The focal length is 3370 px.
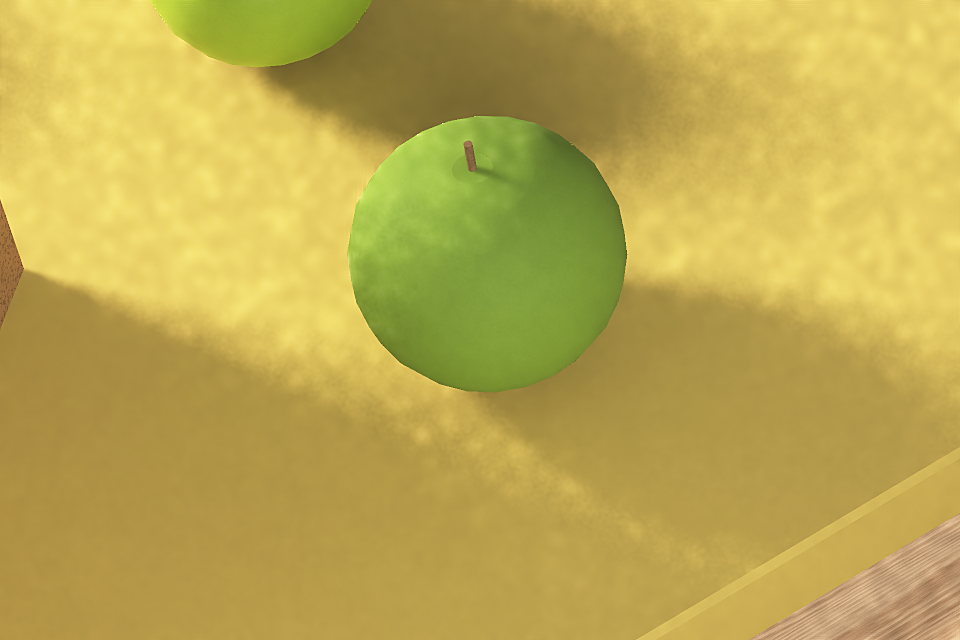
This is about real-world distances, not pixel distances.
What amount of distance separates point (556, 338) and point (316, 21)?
0.507ft

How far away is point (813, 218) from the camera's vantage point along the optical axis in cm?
100.8

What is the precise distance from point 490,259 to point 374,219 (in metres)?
0.039

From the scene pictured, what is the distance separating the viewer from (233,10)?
102.8cm

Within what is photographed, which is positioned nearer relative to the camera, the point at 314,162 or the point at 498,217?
the point at 498,217

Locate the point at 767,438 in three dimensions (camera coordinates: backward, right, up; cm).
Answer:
(-95.8, 8.2, -3.4)

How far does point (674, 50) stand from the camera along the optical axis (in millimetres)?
1059

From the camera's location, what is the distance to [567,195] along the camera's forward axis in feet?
3.075

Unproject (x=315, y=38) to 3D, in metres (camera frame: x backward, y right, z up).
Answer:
(-1.043, -0.051, 0.087)

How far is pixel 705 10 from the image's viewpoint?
1068 mm

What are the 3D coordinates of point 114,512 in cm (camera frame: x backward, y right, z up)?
(-96.9, -10.5, -5.5)

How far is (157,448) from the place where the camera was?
3.220 ft

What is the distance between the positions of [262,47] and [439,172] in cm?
12.3

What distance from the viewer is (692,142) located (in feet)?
3.390

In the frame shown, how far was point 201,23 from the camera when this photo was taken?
40.80 inches

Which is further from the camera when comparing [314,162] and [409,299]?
[314,162]

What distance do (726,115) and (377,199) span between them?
0.143m

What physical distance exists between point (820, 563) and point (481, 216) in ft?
0.448

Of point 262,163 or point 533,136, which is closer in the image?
point 533,136

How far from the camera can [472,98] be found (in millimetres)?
1056

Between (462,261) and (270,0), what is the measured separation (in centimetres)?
14.1
